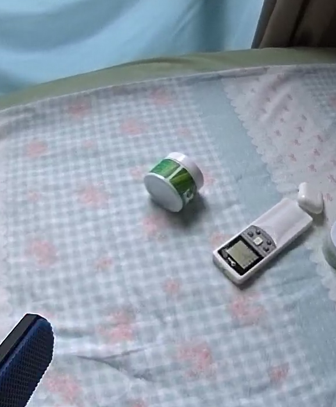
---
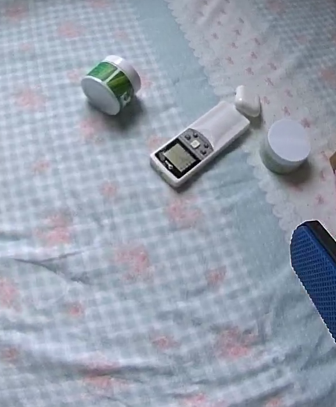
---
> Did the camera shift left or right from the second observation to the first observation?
left
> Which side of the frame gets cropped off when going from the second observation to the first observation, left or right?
right
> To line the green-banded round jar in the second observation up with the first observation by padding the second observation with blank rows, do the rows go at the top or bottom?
top
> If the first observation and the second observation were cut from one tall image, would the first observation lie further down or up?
up
